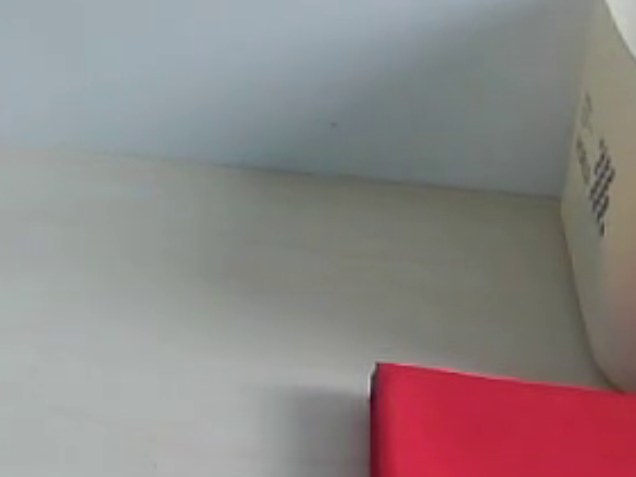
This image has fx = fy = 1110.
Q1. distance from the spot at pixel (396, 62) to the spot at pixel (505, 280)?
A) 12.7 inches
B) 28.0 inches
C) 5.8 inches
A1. C

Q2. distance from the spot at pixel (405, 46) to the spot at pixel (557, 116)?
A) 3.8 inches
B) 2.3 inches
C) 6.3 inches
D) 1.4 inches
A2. A

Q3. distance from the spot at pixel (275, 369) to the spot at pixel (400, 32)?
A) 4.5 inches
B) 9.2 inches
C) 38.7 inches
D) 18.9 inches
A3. B

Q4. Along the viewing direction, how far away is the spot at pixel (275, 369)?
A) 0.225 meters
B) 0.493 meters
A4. B

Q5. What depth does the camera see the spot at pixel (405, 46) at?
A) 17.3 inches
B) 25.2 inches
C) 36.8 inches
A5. B

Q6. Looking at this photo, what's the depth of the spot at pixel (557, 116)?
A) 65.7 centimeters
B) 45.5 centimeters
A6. A

